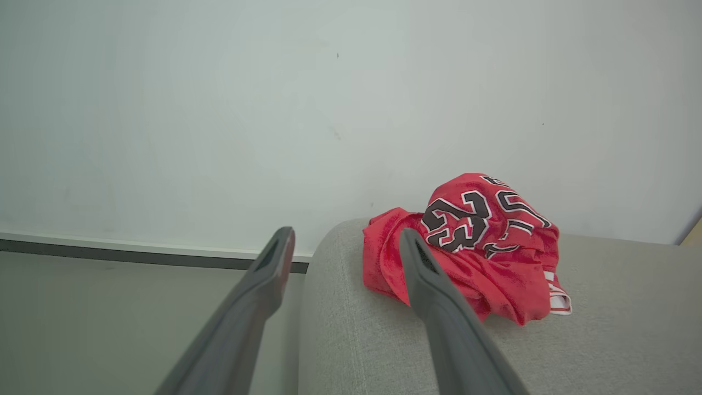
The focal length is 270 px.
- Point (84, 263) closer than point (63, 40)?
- No.
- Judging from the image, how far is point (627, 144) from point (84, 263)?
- Around 153.5 centimetres.
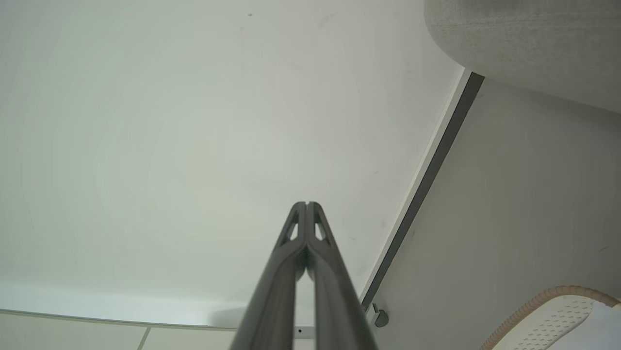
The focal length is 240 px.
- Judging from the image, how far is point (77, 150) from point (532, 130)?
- Around 110.1 centimetres.
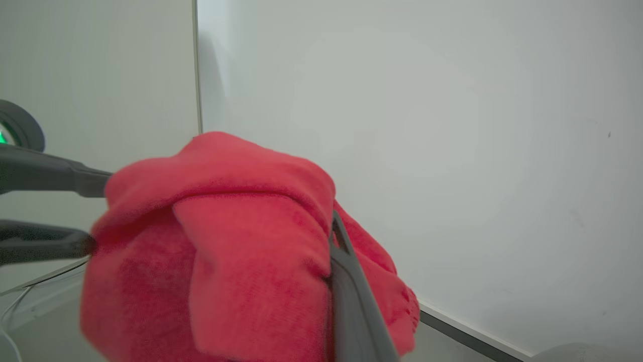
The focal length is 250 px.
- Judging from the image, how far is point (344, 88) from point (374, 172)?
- Around 24.2 centimetres.
